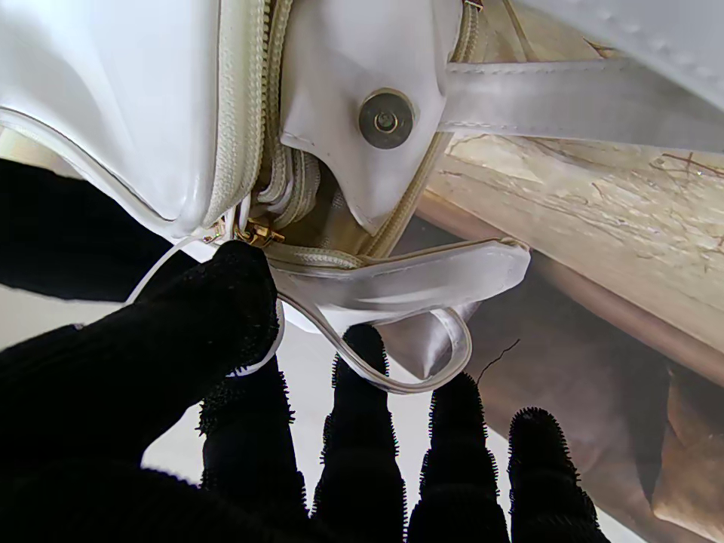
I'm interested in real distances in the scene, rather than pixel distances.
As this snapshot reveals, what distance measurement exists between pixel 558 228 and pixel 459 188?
129 millimetres

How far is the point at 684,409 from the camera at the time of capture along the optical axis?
442 mm

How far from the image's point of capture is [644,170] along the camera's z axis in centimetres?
18.9

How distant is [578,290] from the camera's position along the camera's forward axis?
0.51 m

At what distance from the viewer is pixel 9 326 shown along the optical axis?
2.507ft

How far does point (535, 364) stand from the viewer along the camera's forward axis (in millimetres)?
496

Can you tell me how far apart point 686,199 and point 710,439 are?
1.270 feet

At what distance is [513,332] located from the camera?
51.4cm

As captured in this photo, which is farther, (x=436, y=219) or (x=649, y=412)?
(x=436, y=219)

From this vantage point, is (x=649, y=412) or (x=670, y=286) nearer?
(x=670, y=286)

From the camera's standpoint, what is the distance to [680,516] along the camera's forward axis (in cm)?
41.7

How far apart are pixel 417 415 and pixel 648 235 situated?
0.35 metres

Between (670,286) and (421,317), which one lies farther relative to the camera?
(421,317)

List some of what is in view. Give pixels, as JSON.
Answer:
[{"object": "snap button", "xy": [386, 119]}, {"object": "thin loop strap", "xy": [458, 347]}]

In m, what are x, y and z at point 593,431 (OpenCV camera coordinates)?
(0.264, 0.183, 0.460)

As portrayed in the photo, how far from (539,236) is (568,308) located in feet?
0.38

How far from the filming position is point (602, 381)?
18.55 inches

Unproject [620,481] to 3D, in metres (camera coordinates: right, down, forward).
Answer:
(0.285, 0.231, 0.440)
